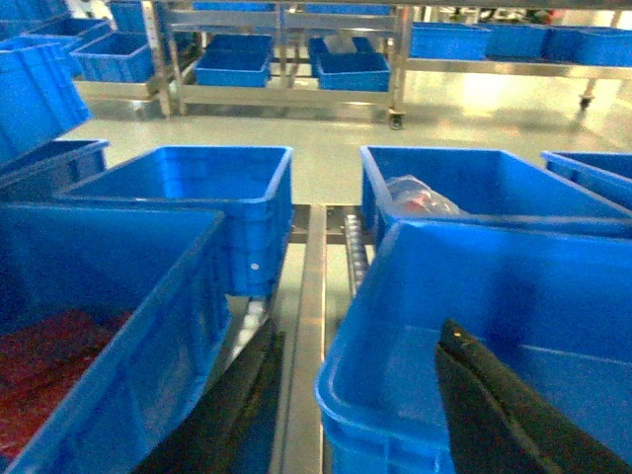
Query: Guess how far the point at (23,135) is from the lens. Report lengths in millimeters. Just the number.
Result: 716
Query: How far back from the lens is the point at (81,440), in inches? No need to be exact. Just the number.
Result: 9
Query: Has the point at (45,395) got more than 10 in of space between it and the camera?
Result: yes
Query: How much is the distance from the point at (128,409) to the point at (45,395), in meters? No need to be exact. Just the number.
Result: 0.20
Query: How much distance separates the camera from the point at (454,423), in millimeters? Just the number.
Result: 89
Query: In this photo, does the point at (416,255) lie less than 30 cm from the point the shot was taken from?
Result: no
